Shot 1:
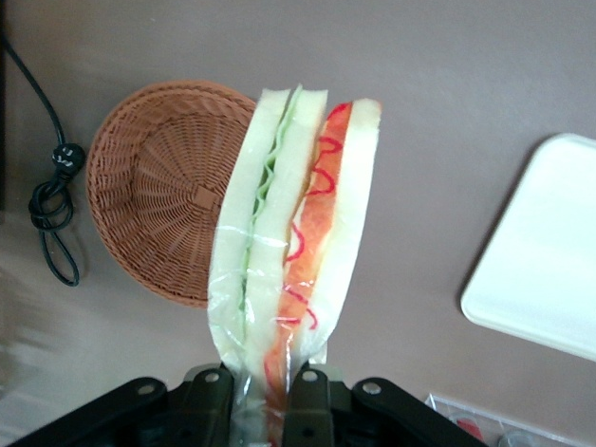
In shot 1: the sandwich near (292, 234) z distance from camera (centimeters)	13
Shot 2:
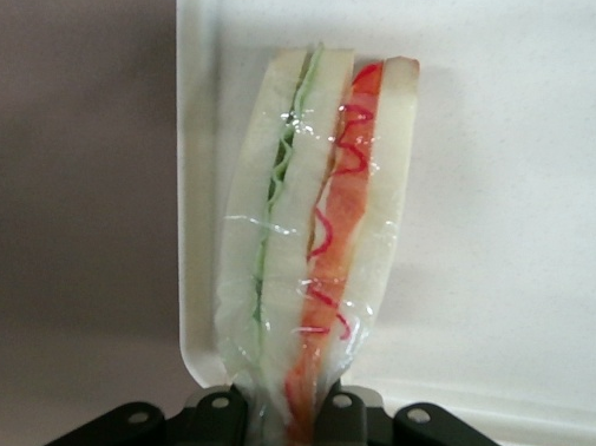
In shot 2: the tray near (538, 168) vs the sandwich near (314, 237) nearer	sandwich
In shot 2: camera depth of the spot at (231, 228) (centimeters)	13
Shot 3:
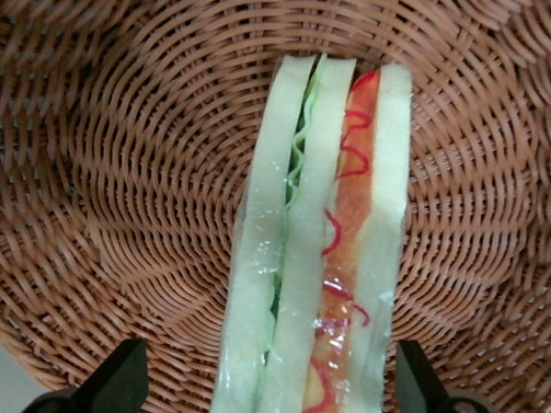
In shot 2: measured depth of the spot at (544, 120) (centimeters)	16
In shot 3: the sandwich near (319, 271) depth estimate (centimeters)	13
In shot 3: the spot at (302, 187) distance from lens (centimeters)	14
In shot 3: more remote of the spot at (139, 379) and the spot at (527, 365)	spot at (527, 365)
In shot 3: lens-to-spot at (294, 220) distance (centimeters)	13
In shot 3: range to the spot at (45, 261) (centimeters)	21
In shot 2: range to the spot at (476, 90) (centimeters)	16
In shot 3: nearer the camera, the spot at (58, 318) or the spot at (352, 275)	spot at (352, 275)
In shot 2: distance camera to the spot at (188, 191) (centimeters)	19
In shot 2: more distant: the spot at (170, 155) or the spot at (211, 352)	spot at (211, 352)
